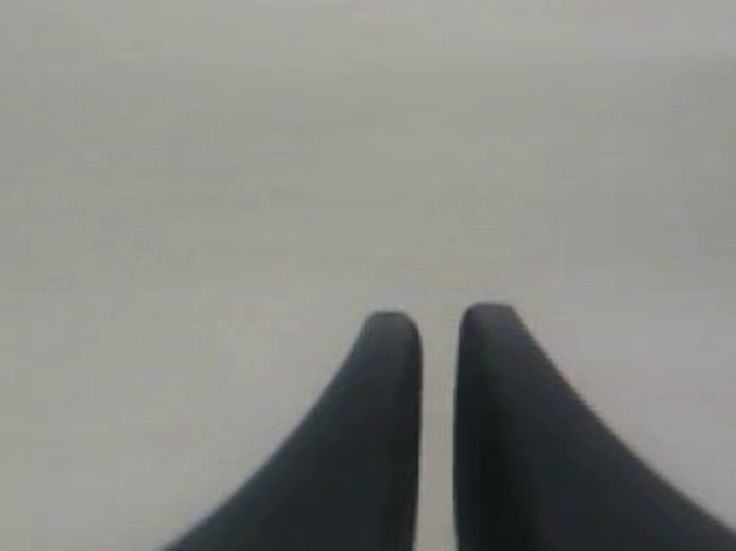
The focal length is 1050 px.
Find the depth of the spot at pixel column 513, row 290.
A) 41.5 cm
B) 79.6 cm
A
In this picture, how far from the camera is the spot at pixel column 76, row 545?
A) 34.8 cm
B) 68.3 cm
A
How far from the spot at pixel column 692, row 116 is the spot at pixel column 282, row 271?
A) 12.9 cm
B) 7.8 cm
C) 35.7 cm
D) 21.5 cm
D
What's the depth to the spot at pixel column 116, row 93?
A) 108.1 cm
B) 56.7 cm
B
